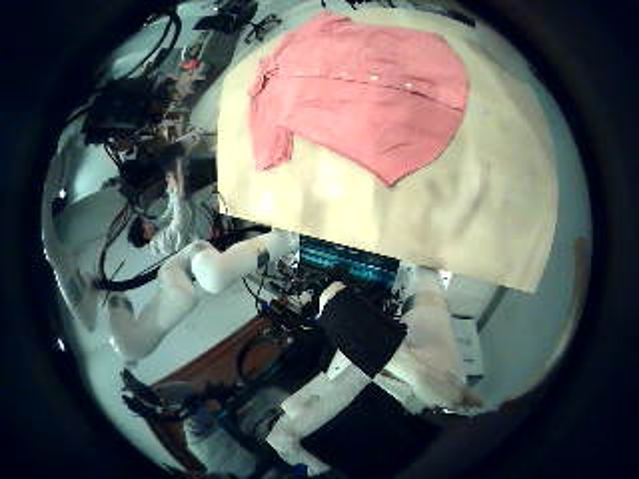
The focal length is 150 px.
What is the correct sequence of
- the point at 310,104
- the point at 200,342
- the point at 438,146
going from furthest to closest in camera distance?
the point at 200,342 → the point at 310,104 → the point at 438,146

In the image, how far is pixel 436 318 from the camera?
0.16 m

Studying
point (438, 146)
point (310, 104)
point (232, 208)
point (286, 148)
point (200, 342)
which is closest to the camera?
point (438, 146)

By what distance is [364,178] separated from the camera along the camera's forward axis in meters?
0.31

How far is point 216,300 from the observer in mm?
1628

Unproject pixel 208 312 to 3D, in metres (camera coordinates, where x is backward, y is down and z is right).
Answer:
(-1.424, 0.913, -1.257)

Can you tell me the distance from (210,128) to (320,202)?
305.4 cm

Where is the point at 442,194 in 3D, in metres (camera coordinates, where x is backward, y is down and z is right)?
(-0.228, -0.079, 0.245)

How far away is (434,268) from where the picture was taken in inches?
10.70

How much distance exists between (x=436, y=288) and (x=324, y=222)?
29.6 cm

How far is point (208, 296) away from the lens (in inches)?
65.28

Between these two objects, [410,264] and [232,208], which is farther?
[232,208]

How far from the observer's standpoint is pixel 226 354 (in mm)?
1005

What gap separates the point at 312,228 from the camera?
1.376ft

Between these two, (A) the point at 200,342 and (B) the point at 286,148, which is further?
(A) the point at 200,342

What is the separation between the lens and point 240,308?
61.79 inches

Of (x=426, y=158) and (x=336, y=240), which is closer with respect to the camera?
(x=426, y=158)

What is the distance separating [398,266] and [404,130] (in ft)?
1.04

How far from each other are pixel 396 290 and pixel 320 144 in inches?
16.52

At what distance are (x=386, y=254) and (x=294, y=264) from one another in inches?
13.79

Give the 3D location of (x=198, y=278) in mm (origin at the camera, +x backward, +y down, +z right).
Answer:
(-296, 103, -278)

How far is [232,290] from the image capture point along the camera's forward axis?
1841mm

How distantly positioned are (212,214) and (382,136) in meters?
1.62
